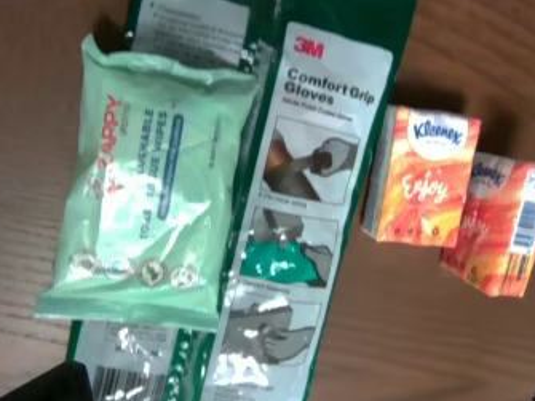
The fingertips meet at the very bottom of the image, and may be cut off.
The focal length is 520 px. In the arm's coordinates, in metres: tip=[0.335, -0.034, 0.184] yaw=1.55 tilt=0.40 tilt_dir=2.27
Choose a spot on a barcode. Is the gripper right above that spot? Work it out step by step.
Barcode: pixel (126, 390)
Going straight down, the gripper lands at: (206, 215)
Gap right in the picture: about -0.042 m
Gap up in the picture: about -0.097 m
Picture right, in the arm's axes = (cos(yaw), sin(yaw)) = (cos(1.55), sin(1.55)) = (0.021, 1.000)
Picture up, in the arm's axes = (-sin(yaw), cos(yaw)) = (-1.000, 0.021)
Move = gap right * picture right + gap up * picture up = -0.042 * (0.021, 1.000) + (-0.097) * (-1.000, 0.021) = (0.096, -0.044) m
Goal = tip + move = (0.335, -0.034) + (0.096, -0.044) = (0.431, -0.078) m
Length of the move = sqrt(0.096^2 + (-0.044)^2) = 0.106 m
Lined up (within 0.02 m)? 0.106 >= 0.02, so no
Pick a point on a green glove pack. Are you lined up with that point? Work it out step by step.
Green glove pack: pixel (280, 3)
Going straight down, the gripper lands at: (206, 215)
Gap right in the picture: about 0.041 m
Gap up in the picture: about 0.101 m
Picture right, in the arm's axes = (cos(yaw), sin(yaw)) = (cos(1.55), sin(1.55)) = (0.021, 1.000)
Picture up, in the arm's axes = (-sin(yaw), cos(yaw)) = (-1.000, 0.021)
Move = gap right * picture right + gap up * picture up = 0.041 * (0.021, 1.000) + 0.101 * (-1.000, 0.021) = (-0.100, 0.043) m
Goal = tip + move = (0.335, -0.034) + (-0.100, 0.043) = (0.235, 0.009) m
Length of the move = sqrt((-0.100)^2 + 0.043^2) = 0.109 m
Lined up (within 0.02 m)? 0.109 >= 0.02, so no
